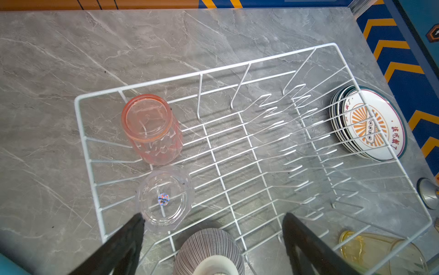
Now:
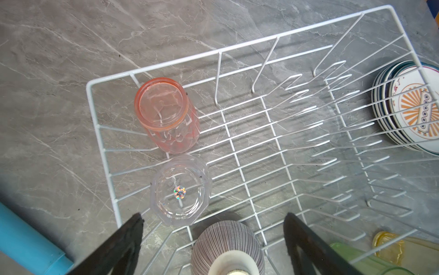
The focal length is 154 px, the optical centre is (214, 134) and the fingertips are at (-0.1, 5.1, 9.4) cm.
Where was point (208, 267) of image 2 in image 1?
[190, 274]
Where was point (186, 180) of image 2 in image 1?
[170, 187]
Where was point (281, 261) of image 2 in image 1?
[261, 266]
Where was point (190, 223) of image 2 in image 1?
[173, 232]
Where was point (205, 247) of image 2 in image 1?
[188, 255]
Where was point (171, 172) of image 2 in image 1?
[155, 181]
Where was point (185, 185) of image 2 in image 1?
[169, 193]
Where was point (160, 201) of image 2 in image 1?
[144, 209]
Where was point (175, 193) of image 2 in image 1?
[159, 201]
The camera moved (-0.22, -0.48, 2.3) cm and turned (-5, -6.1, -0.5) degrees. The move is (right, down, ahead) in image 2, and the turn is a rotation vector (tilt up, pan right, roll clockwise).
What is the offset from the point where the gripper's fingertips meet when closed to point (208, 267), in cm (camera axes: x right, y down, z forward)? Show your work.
Match in image 1: (190, 274)
Lens distortion: small
Without the rotation = (190, 274) rotated by (5, 6.1, 0.5) degrees = (207, 250)
Parallax in y = 250 - 267 = -17 px
Pixels from centre = 250 - 134 = 116 px
Depth = (focal length × move down - pixels from centre × move ahead) / parallax = (154 × (-0.48) - 116 × 2.3) / (-17) = (-73.92 - 266.8) / (-17) = -340.72 / (-17) = 20.0 cm
Right of the camera ≈ -0.7 cm
Down from the camera ≈ 16.0 cm
Offset = (right, down, depth) - fingertips = (-0.7, 16.0, 20.0) - (-0.1, 5.1, 9.4) = (-0.6, 10.9, 10.6) cm
If I closed now, would that point be between the fingertips? no
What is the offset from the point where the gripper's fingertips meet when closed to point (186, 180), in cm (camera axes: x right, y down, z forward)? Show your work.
Match in image 1: (170, 187)
Lens distortion: small
Without the rotation = (170, 187) rotated by (5, 6.1, 0.5) degrees = (188, 171)
Parallax in y = 171 - 180 = -9 px, too small to triangulate
Depth ≈ 17.2 cm
Right of the camera ≈ -3.0 cm
Down from the camera ≈ 4.7 cm
Offset = (right, down, depth) - fingertips = (-3.0, 4.7, 17.2) - (-0.1, 5.1, 9.4) = (-2.9, -0.4, 7.8) cm
If I closed now, would that point be between the fingertips? no
